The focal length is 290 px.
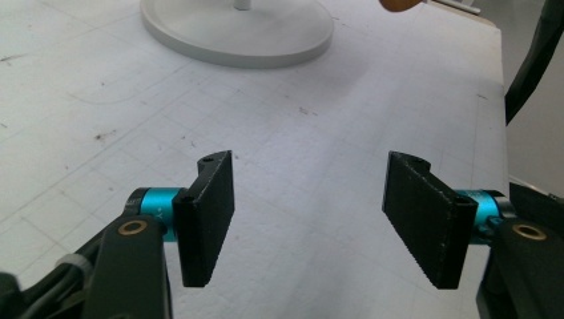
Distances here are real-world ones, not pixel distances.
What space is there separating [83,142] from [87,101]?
0.136 feet

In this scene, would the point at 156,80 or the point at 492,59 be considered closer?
the point at 156,80

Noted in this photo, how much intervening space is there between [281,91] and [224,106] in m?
0.054

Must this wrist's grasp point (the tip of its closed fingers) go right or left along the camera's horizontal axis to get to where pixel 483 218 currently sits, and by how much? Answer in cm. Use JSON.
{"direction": "right", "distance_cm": 4.2}

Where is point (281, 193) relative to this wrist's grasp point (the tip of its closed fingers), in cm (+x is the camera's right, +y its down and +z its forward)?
(-1.0, 1.4, 6.6)

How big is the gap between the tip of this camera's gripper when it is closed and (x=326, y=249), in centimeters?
6.4

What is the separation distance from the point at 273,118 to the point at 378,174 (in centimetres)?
8.8

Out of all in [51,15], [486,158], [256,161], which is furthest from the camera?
[51,15]

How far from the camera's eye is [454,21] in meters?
0.431

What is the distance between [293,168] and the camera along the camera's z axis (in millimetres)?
194

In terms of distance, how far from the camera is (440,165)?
0.717ft

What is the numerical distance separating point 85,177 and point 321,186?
14.1cm

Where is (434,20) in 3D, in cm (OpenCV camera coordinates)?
(22.4, -20.5, 42.3)

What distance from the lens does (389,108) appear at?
0.257m

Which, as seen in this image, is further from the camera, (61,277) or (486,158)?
(486,158)

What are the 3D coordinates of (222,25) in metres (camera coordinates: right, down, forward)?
(-0.059, -0.132, 0.286)

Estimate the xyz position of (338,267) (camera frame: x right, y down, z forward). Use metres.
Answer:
(0.030, 0.058, 0.154)

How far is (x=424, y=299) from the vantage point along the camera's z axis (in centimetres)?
14.9

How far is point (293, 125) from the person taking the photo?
0.729 ft

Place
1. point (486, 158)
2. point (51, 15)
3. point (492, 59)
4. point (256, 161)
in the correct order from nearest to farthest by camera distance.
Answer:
point (256, 161) → point (486, 158) → point (51, 15) → point (492, 59)

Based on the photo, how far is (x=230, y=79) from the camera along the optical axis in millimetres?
249

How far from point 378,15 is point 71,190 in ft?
1.349

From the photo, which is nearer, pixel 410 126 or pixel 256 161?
pixel 256 161

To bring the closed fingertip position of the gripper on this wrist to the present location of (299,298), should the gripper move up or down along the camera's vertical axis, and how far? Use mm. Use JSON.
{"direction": "down", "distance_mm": 61}

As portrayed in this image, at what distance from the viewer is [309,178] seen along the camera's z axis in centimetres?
19.0

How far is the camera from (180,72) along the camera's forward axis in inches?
9.61

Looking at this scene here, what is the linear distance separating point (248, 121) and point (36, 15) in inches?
9.23
